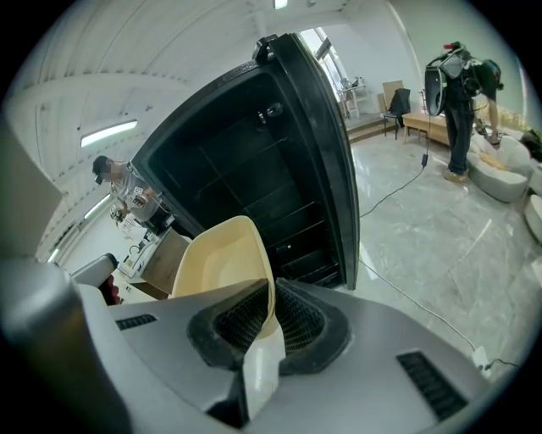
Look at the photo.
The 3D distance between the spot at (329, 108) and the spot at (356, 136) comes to 2977 millimetres.
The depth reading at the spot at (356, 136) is 2138 millimetres.
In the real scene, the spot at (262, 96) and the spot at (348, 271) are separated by 682 millimetres, point to point.
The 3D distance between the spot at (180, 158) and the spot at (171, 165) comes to 28 millimetres.
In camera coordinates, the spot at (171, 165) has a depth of 249 millimetres.
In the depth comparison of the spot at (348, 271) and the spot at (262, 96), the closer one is the spot at (262, 96).
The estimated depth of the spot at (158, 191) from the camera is 242 millimetres.
